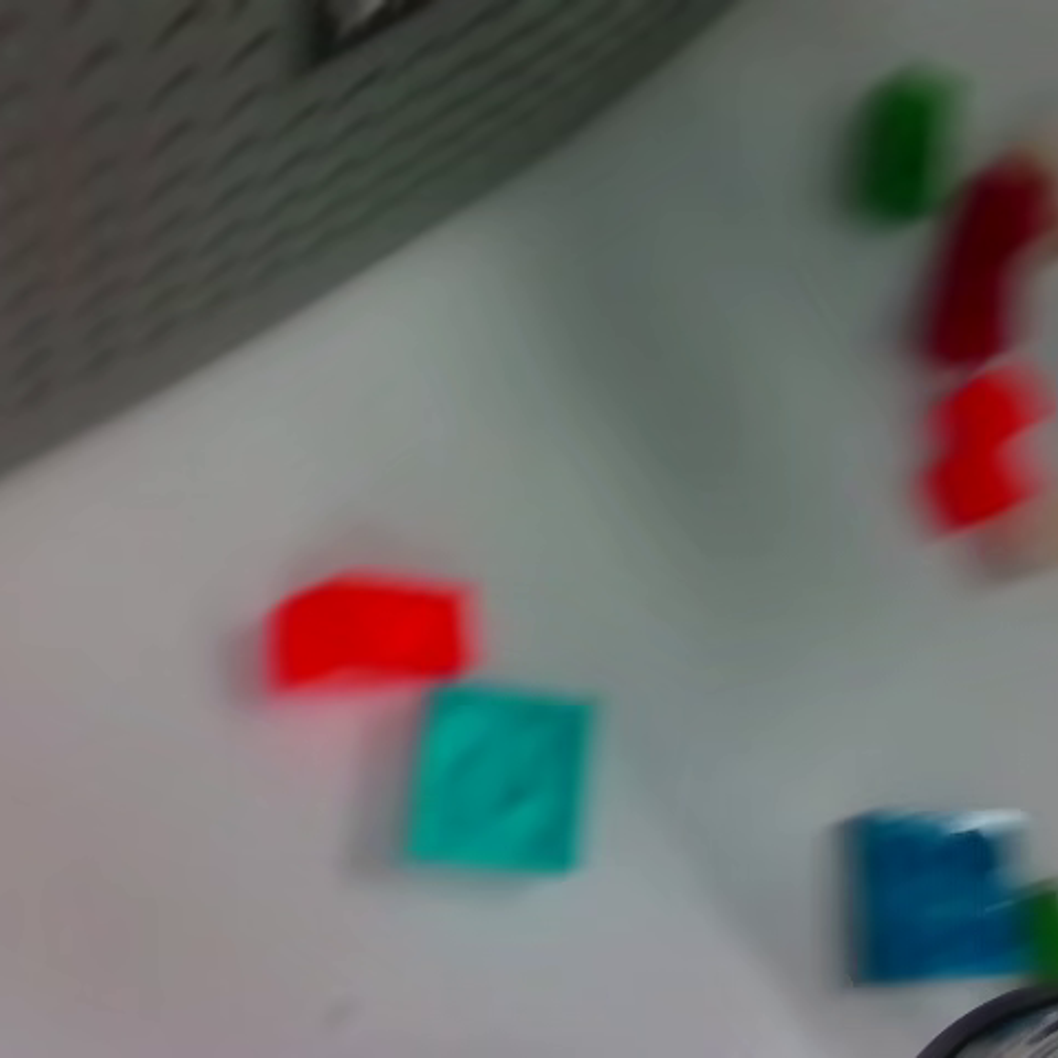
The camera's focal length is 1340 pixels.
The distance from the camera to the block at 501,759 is 0.250 m.
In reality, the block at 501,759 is 0.032 m wide.
